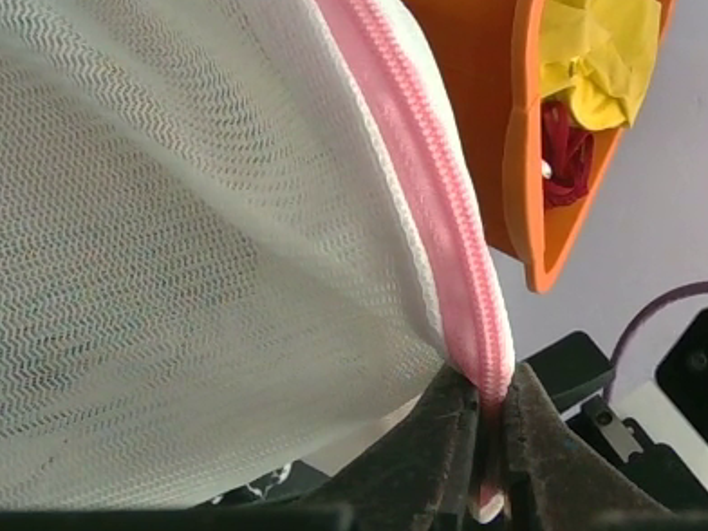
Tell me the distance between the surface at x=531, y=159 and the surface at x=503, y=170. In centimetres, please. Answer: About 1.8 cm.
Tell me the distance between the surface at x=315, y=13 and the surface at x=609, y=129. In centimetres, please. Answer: About 57.0 cm.
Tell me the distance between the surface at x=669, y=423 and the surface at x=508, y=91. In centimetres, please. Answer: About 20.5 cm.
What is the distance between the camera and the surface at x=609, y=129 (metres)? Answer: About 0.642 m.
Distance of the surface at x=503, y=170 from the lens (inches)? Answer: About 17.3 in.
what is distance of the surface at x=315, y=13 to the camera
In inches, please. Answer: About 4.9 in.
